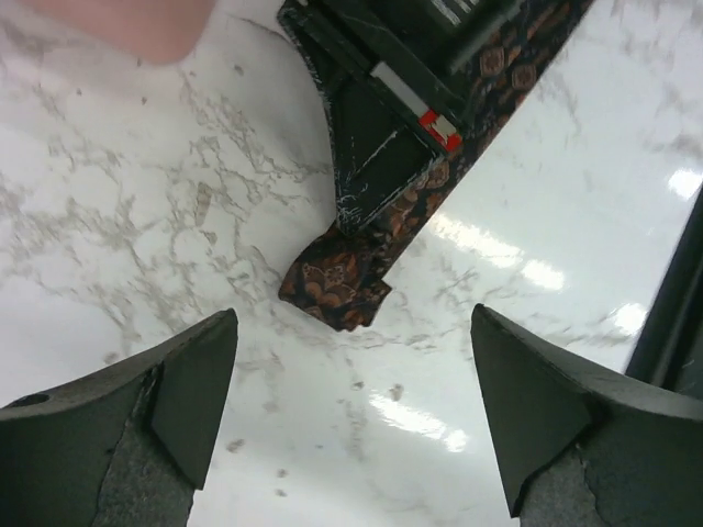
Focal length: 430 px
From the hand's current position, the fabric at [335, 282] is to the left.
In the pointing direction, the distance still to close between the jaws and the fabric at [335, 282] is 62 millimeters.
